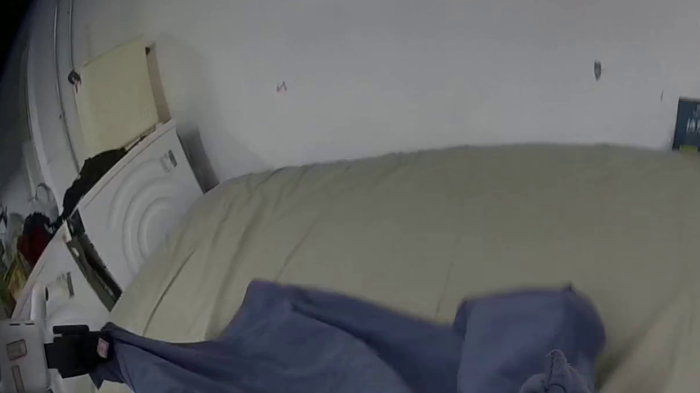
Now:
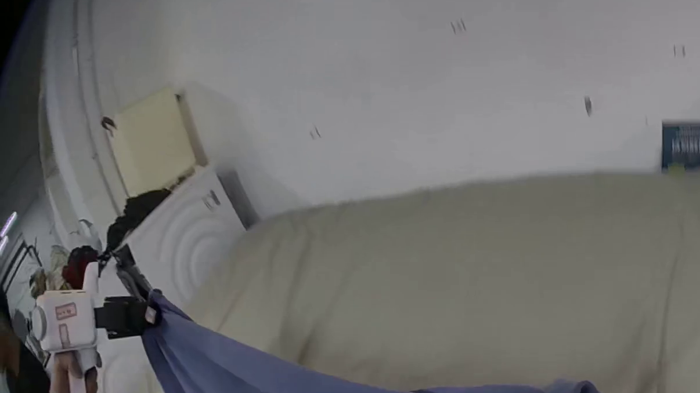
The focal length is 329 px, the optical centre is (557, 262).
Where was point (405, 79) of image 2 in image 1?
[389, 25]
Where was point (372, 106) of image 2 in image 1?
[349, 56]
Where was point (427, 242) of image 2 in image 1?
[394, 212]
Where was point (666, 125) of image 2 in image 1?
[682, 103]
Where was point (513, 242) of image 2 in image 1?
[502, 218]
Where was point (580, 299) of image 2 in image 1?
[590, 297]
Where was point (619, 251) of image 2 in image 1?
[636, 238]
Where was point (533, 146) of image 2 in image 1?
[529, 112]
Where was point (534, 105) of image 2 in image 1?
[535, 64]
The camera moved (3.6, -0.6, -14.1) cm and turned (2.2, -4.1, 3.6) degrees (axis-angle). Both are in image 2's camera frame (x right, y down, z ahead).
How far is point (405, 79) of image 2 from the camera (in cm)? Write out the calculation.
Match in image 1: (389, 25)
Lens distortion: too large to triangulate
Estimated depth ≈ 83.6 cm
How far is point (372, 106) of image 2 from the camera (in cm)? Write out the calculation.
Match in image 1: (349, 56)
Lens distortion: too large to triangulate
Estimated depth ≈ 88.6 cm
